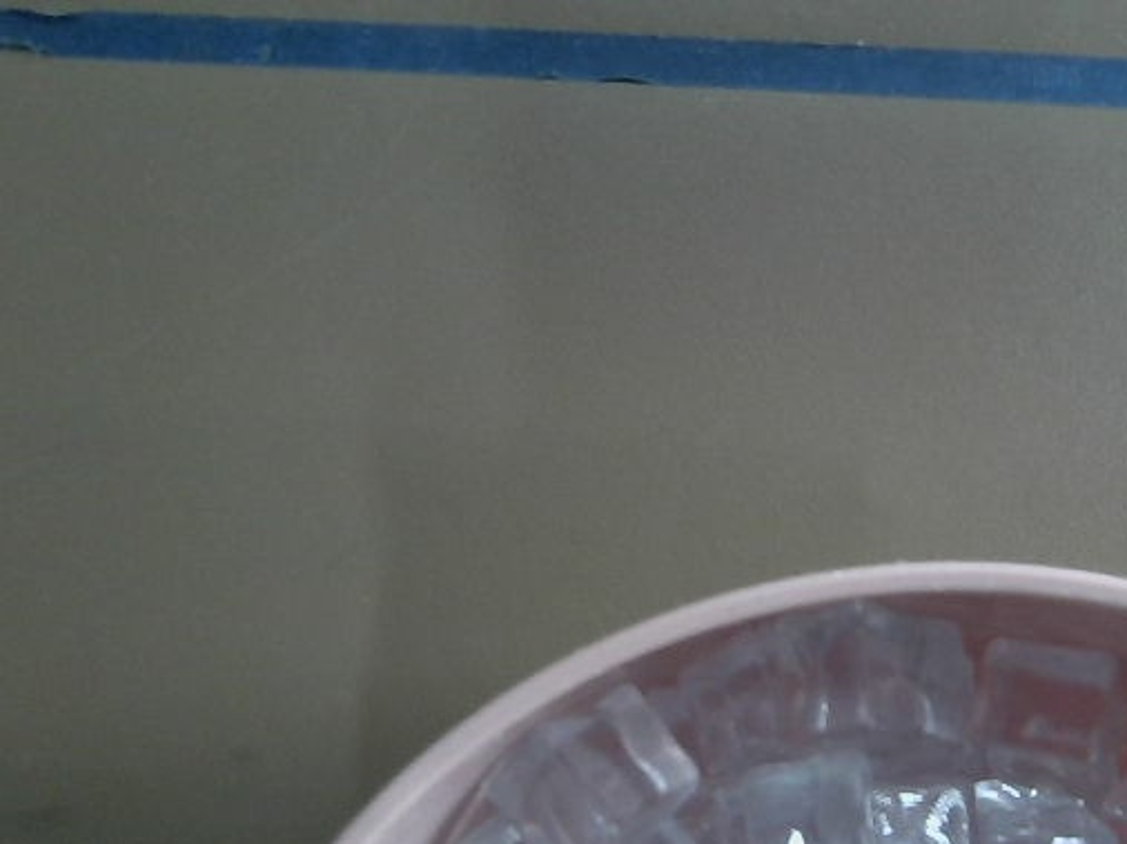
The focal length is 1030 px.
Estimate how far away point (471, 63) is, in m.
0.220
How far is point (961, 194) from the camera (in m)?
0.220
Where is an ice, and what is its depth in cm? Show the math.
Position in the image: (1052, 713)
Edge pixels: (977, 709), (1123, 730)
Size in pixels = sqrt((1123 - 977)**2 + (730 - 709)**2) = 148 px
Physical size ~ 2.6 cm
Depth = focal length * physical size / size in pixels = 1030 * 2.6 / 148 = 18.1 cm
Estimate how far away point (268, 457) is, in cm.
22.7
